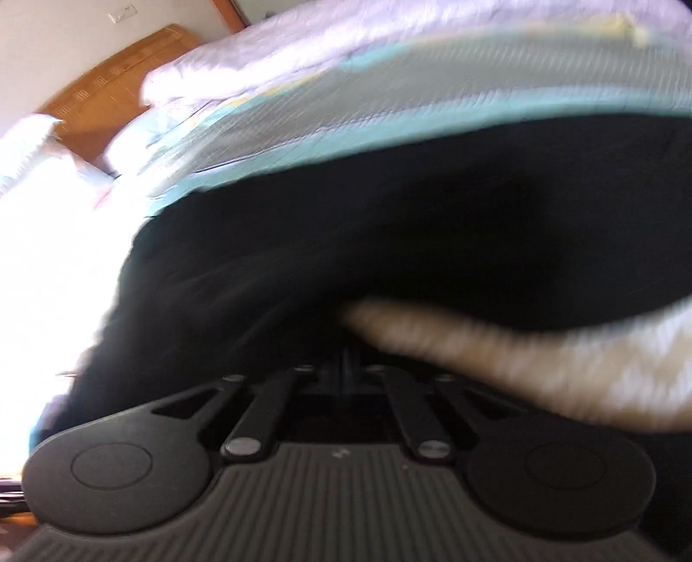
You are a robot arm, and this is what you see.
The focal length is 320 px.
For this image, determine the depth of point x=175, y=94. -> ~33.0 inches
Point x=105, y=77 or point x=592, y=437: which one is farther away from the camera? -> point x=105, y=77
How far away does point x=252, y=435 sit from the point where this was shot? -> ~2.5 inches
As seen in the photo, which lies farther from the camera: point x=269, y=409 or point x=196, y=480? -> point x=269, y=409
